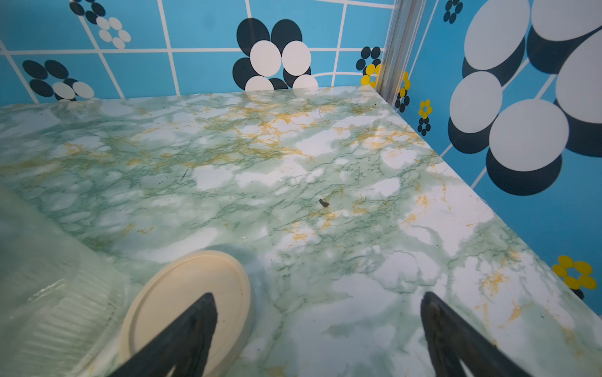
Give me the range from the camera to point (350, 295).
0.173 m
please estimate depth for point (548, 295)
0.183 m
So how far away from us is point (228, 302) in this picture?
0.149 m
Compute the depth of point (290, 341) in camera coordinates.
0.149 m
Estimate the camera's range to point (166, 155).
0.271 m
